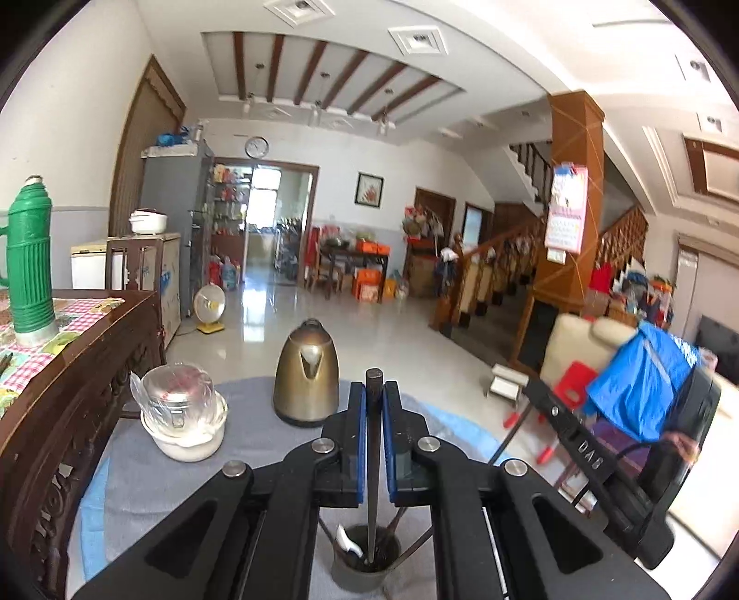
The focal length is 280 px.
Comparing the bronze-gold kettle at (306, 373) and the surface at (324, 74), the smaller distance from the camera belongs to the bronze-gold kettle at (306, 373).
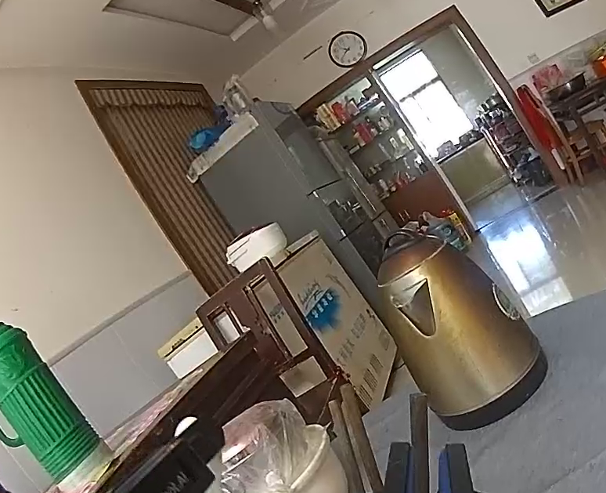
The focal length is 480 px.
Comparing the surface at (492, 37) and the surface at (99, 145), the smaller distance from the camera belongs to the surface at (99, 145).
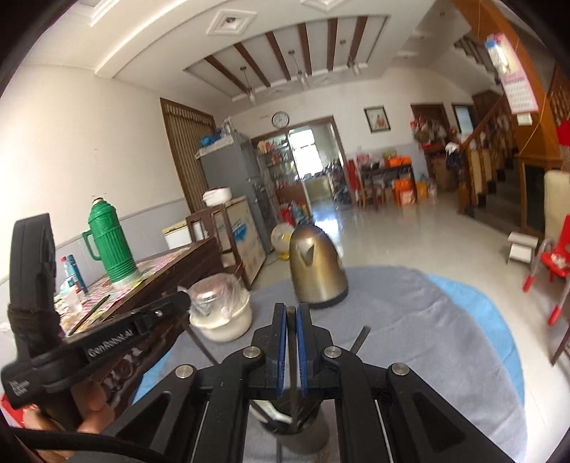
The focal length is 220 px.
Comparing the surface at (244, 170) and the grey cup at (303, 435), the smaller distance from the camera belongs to the grey cup at (303, 435).
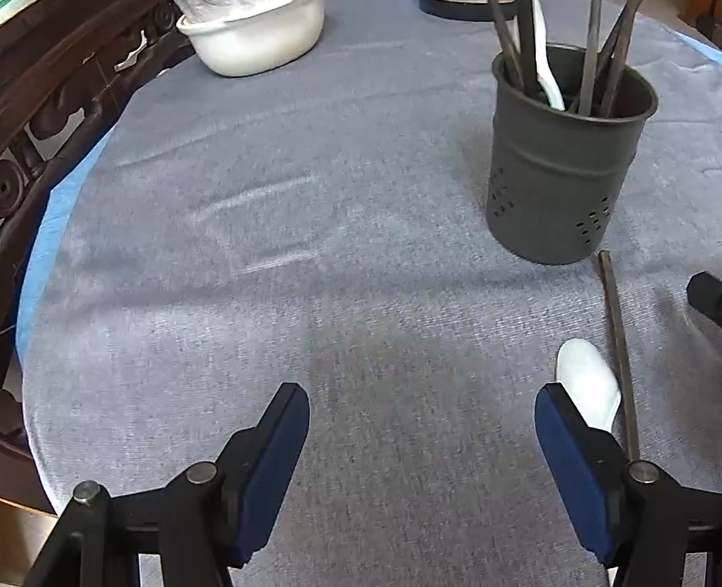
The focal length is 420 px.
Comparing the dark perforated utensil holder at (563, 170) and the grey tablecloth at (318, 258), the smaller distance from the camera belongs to the dark perforated utensil holder.
